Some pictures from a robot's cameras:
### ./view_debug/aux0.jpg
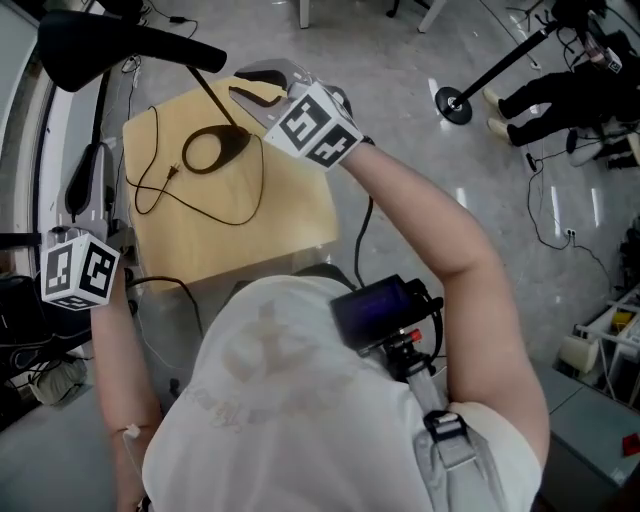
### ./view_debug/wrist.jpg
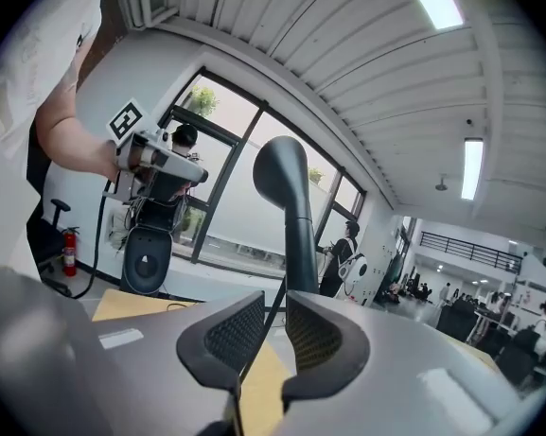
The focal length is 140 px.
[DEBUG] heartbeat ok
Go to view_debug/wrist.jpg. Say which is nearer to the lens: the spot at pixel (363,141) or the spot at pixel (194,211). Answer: spot at pixel (194,211)
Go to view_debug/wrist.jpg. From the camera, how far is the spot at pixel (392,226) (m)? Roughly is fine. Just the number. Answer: 3.1
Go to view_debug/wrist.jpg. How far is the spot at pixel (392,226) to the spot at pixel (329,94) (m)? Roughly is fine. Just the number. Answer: 3.5
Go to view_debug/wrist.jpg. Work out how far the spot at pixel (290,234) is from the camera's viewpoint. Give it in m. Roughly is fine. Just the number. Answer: 0.2
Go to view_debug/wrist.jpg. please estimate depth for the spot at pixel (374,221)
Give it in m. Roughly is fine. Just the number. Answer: 2.6
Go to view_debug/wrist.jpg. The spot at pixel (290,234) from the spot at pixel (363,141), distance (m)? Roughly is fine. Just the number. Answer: 2.5
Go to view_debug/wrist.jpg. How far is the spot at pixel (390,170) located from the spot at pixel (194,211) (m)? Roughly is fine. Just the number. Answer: 3.2
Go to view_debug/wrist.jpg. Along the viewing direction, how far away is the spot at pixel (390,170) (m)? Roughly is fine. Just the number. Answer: 2.1
